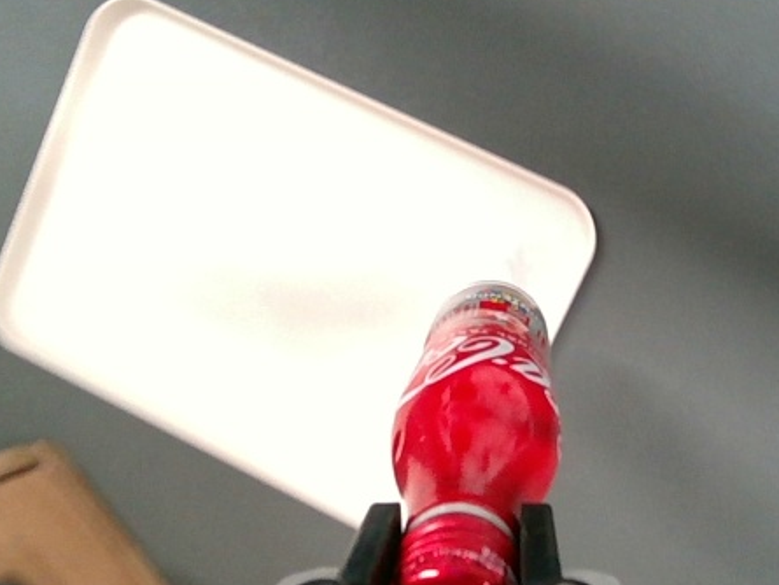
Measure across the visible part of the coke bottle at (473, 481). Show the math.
Actual size: about 3.9 cm
Opposite edges: (394, 477), (550, 486)
Size in the image = sqrt((550 - 394)^2 + (486 - 477)^2) = 156 px
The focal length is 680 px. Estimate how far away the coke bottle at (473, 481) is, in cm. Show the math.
Depth = focal length * actual size / size in the image = 680 * 3.9 / 156 = 17.0 cm
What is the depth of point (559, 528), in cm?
46.3
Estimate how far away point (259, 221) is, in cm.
46.4
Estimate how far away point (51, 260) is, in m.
0.479
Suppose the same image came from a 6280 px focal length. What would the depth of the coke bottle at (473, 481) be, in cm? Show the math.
Depth = focal length * actual size / size in the image = 6280 * 3.9 / 156 = 157.0 cm
